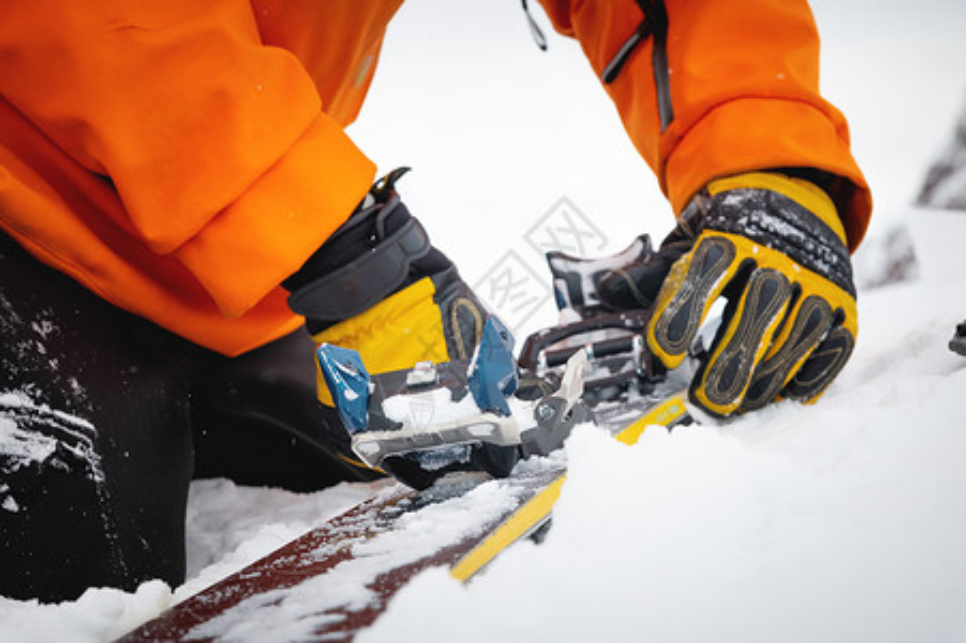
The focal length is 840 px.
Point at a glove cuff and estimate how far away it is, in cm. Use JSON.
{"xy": [782, 221], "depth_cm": 68.9}
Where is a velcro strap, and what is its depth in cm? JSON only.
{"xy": [363, 277], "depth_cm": 55.3}
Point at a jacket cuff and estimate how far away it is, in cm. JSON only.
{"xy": [279, 219], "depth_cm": 51.7}
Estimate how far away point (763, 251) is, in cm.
67.1
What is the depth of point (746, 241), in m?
0.670
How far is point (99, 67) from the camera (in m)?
0.480
